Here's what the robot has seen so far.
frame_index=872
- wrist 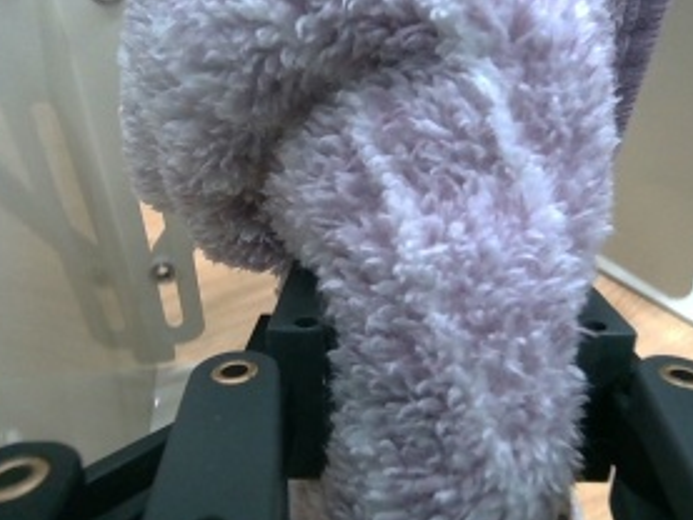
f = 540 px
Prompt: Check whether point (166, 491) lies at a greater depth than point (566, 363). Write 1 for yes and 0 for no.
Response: 0

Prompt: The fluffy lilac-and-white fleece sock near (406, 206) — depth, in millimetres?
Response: 73

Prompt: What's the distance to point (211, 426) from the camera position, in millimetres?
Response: 63

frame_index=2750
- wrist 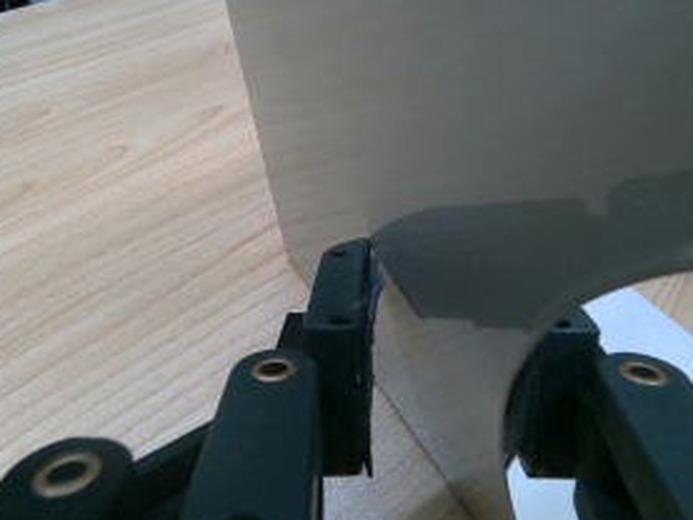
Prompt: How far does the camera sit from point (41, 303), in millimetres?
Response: 187

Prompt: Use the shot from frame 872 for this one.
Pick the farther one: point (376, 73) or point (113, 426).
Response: point (113, 426)

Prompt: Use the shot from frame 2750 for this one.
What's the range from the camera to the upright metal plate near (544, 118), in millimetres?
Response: 58

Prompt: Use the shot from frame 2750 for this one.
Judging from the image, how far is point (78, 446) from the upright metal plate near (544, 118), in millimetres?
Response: 63

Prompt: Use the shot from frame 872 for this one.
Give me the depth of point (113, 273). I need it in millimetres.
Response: 199

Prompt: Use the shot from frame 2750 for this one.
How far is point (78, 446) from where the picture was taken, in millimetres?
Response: 63

